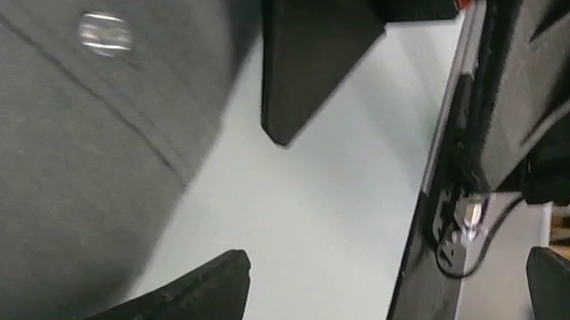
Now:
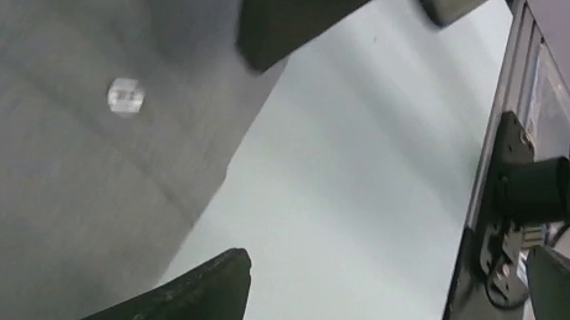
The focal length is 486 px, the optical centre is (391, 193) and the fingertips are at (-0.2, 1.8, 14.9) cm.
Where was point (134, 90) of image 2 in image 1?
[118, 27]
